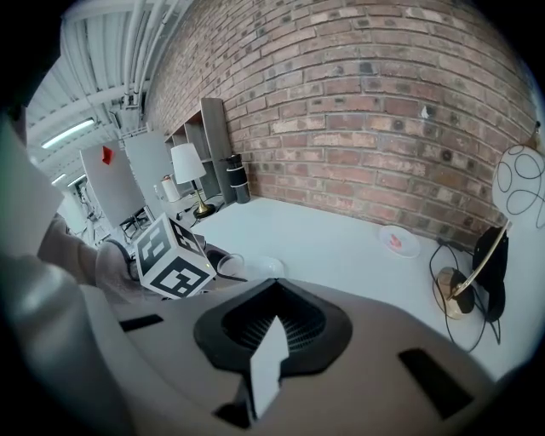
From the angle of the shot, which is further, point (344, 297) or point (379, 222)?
point (379, 222)

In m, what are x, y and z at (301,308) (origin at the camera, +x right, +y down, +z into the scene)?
(0.016, 0.058, 0.071)

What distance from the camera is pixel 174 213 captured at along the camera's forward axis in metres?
0.75

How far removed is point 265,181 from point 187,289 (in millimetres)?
596

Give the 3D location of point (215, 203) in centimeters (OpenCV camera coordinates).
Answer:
(-39.1, -8.7, 78.0)

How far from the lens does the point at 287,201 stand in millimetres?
636

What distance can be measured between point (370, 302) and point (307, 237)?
0.36 m

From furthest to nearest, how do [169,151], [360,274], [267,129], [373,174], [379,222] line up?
[169,151] → [267,129] → [379,222] → [373,174] → [360,274]

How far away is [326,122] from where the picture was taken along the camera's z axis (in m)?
0.36

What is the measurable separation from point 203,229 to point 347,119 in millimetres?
685

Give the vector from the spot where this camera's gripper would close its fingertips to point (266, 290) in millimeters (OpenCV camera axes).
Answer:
(0, 3, -17)

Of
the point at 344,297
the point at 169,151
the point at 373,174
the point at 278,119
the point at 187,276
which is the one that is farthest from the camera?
the point at 169,151

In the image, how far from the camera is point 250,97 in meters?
0.45

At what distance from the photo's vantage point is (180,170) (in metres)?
0.50

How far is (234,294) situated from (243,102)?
2.379 feet

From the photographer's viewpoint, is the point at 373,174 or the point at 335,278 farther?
the point at 373,174

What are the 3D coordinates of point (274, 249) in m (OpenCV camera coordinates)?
(-0.004, 0.100, 0.391)

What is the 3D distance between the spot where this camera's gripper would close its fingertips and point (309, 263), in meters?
0.26

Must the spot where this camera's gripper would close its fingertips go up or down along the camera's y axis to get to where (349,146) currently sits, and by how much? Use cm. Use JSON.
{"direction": "up", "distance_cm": 28.4}

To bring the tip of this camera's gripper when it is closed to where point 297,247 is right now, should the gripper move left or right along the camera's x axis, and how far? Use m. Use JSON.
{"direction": "right", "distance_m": 0.073}

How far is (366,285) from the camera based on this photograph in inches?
9.72

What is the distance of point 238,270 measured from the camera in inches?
9.18

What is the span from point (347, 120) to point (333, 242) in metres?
0.39

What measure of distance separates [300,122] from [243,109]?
11.99 inches

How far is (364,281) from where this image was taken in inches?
10.10

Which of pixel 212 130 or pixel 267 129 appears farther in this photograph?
pixel 212 130

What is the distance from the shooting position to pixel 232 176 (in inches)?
23.51
